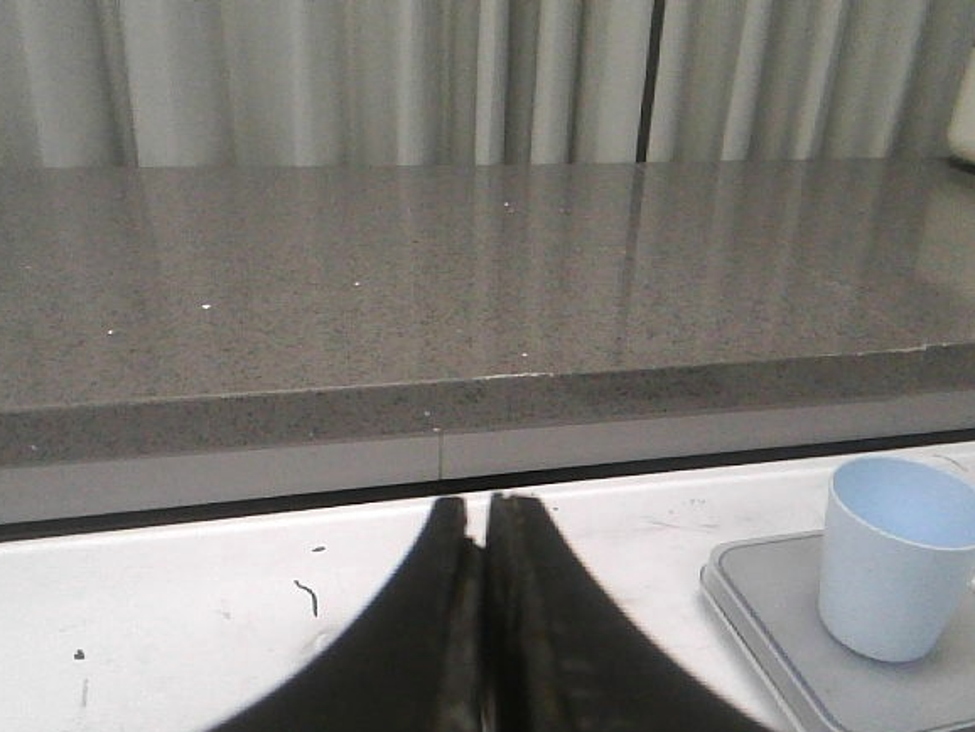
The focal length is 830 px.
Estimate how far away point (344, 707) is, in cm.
6.7
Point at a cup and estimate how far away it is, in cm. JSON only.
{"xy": [893, 577], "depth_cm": 38.7}
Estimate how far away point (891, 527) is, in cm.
42.5
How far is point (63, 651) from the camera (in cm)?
45.9
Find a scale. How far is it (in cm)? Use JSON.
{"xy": [931, 729], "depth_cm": 38.6}
